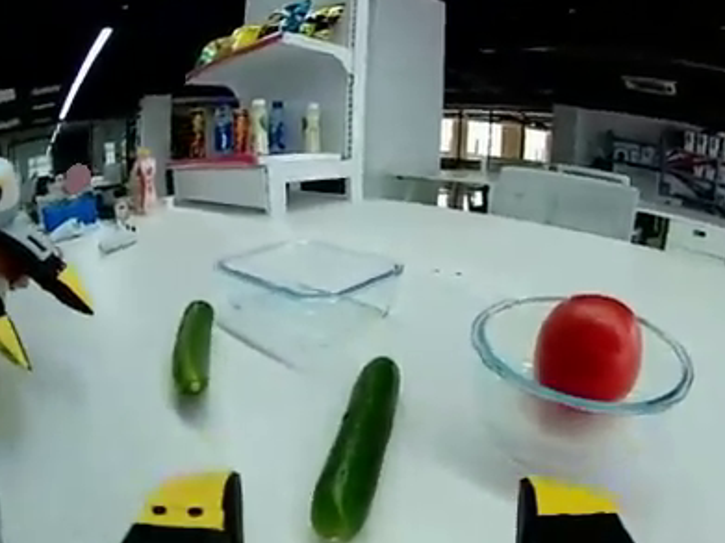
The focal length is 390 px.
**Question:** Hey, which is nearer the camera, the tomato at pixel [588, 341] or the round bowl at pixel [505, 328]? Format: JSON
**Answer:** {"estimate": "tomato"}

